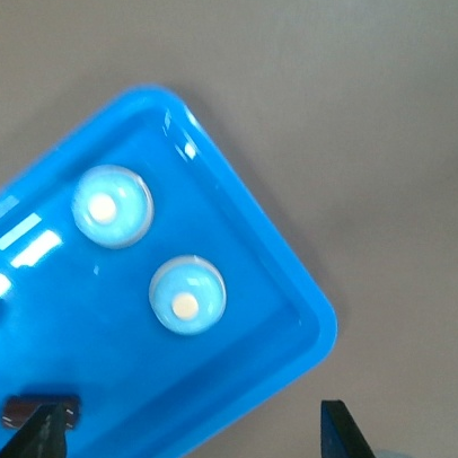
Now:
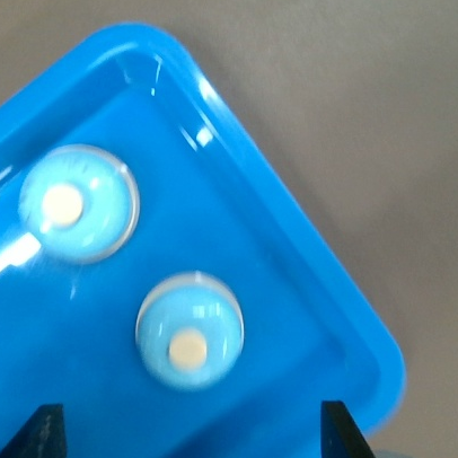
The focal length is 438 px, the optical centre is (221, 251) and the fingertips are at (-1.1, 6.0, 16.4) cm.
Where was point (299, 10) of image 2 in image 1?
[265, 73]
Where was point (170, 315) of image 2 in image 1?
[173, 284]
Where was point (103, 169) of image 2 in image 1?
[128, 183]
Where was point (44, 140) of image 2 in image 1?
[87, 162]
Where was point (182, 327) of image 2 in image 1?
[180, 292]
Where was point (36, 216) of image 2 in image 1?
[84, 216]
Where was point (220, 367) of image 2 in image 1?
[208, 319]
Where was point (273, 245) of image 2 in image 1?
[245, 236]
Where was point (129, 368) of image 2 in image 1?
[145, 322]
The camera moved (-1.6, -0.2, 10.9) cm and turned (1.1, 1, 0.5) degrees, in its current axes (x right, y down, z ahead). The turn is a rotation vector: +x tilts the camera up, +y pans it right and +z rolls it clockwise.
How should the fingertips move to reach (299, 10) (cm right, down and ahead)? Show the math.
Match in image 1: (265, 73)
Lens distortion: small
Without the rotation = (265, 73) rotated by (-1.1, -1, -0.5) degrees = (255, 83)
Shift in y = 83 - 10 = 73 px
Pixels from centre = 83 - 251 = -168 px
Depth = (focal length × move down - pixels from centre × move ahead) / shift = (438 × (-0.2) - (-168) × 10.9) / 73 = (-87.6 - (-1831.2)) / 73 = 1743.6 / 73 = 23.9 cm
Right of the camera = (x - centre x) × depth / focal length = (299 - 221) × 23.9 / 438 = 4.3 cm
Down from the camera = (y - centre y) × depth / focal length = (10 - 251) × 23.9 / 438 = -13.2 cm
Offset = (right, down, depth) - fingertips = (4.3, -13.2, 23.9) - (-1.1, 6.0, 16.4) = (5.4, -19.2, 7.5) cm
Would the fingertips close on that exact spot? no
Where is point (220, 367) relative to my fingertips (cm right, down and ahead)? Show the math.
Match in image 1: (208, 319)
Lens distortion: small
Without the rotation = (208, 319) rotated by (-1.1, -1, -0.5) degrees = (201, 328)
Shift in y = 328 - 367 = -39 px
Pixels from centre = 328 - 251 = 77 px
Depth = (focal length × move down - pixels from centre × move ahead) / shift = (438 × (-0.2) - 77 × 10.9) / (-39) = (-87.6 - 839.3) / (-39) = -926.9 / (-39) = 23.8 cm
Right of the camera = (x - centre x) × depth / focal length = (220 - 221) × 23.8 / 438 = -0.1 cm
Down from the camera = (y - centre y) × depth / focal length = (367 - 251) × 23.8 / 438 = 6.3 cm
Offset = (right, down, depth) - fingertips = (-0.1, 6.3, 23.8) - (-1.1, 6.0, 16.4) = (1.0, 0.3, 7.4) cm
Would the fingertips close on that exact spot? no
